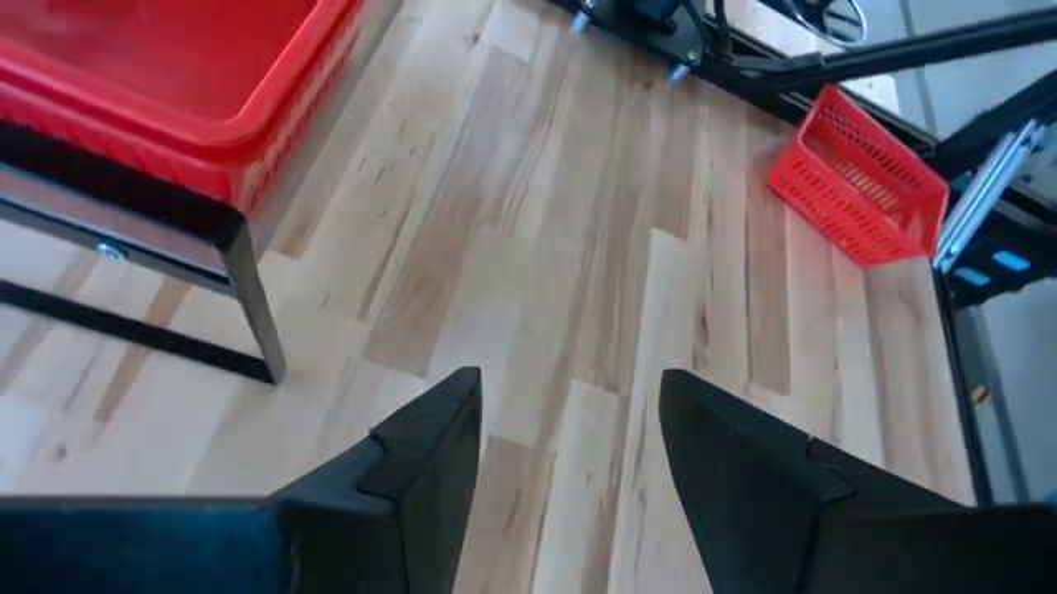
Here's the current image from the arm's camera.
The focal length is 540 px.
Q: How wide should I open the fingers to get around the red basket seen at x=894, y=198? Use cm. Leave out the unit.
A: 17.0
